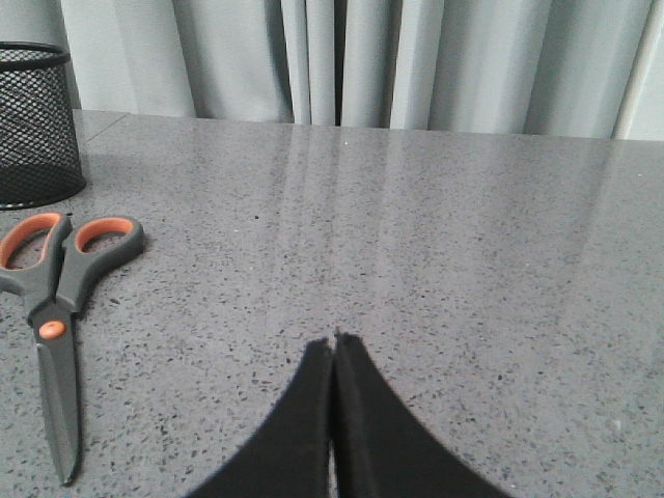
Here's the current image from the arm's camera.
Counting only the direction the gripper points, the scissors at (54, 285) is ahead of the jaw tips by 13.9 cm.
To reach the scissors at (54, 285), the hand has to go left.
